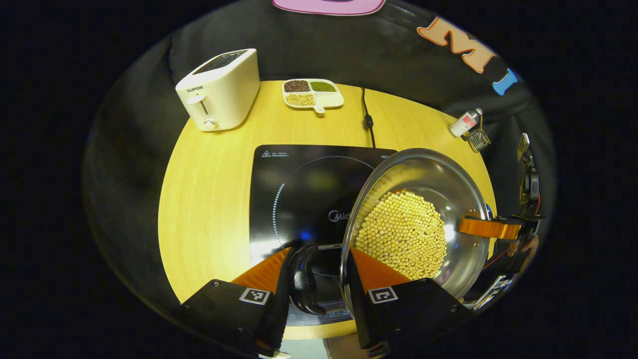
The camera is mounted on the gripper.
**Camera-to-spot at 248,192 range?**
9.6 inches

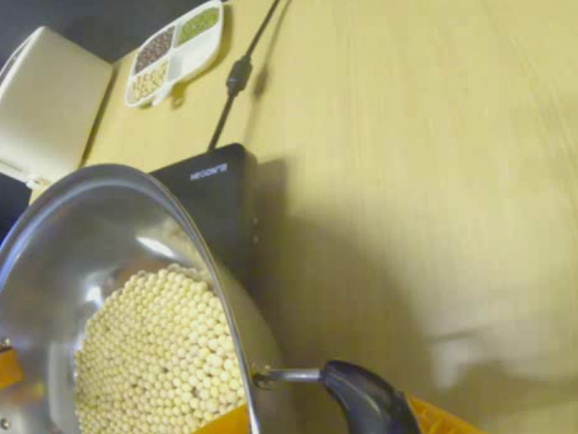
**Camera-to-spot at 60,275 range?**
10.2 inches

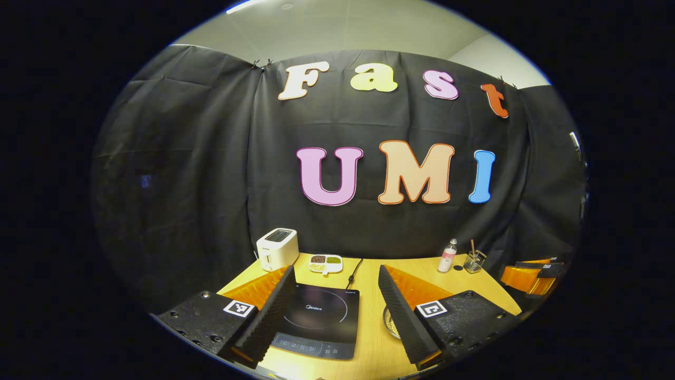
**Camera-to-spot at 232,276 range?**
26.6 inches

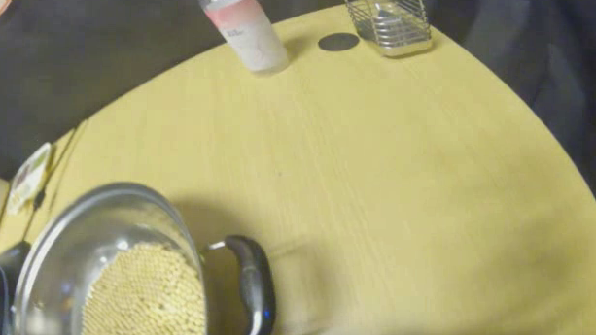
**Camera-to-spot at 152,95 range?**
19.5 inches

